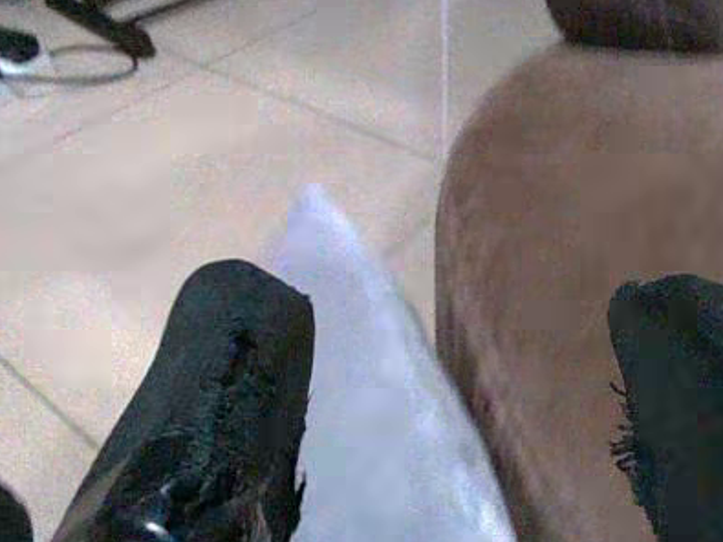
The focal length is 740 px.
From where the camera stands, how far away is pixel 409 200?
0.929m

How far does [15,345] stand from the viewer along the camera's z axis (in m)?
0.826

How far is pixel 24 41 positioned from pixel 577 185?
3.854ft

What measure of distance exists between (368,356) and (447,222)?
0.091 m

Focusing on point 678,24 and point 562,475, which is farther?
point 678,24

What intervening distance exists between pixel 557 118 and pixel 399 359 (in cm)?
17.1

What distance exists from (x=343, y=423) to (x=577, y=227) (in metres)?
0.129

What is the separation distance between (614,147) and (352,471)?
196mm

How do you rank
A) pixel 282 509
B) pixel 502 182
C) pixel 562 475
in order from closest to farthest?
pixel 282 509, pixel 562 475, pixel 502 182

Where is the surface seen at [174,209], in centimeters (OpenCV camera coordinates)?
(-23.7, -7.9, 95.9)

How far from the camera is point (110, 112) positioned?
3.786ft

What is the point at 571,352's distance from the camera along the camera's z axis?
10.90 inches

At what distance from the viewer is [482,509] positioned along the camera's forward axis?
0.245m

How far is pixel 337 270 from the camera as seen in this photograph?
35.5 cm

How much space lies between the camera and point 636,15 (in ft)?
1.364

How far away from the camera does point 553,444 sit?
0.263 metres

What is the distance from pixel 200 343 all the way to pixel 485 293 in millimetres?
255

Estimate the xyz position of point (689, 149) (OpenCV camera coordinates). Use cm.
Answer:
(15.2, -5.6, 33.3)

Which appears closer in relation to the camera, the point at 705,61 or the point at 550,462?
the point at 550,462

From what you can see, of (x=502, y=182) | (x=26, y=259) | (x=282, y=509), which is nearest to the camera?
(x=282, y=509)

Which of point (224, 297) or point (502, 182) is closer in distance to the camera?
point (224, 297)

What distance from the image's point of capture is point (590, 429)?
10.14 inches

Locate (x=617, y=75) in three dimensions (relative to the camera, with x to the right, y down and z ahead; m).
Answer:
(0.145, -0.110, 0.404)
